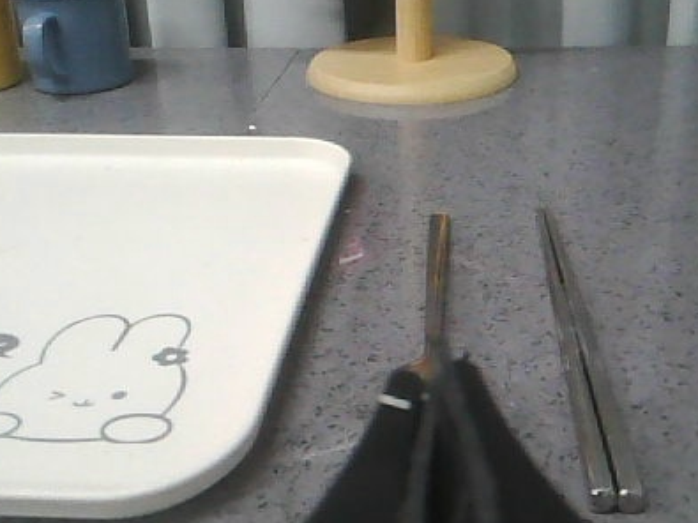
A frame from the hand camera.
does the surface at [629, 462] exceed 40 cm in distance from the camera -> Nope
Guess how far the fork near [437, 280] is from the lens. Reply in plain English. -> The depth is 34.1 cm.
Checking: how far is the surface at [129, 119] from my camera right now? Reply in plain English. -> Maybe 54.9 cm.
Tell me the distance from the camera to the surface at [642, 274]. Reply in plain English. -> I'd say 33.9 cm.
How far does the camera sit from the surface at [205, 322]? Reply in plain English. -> The depth is 32.2 cm.
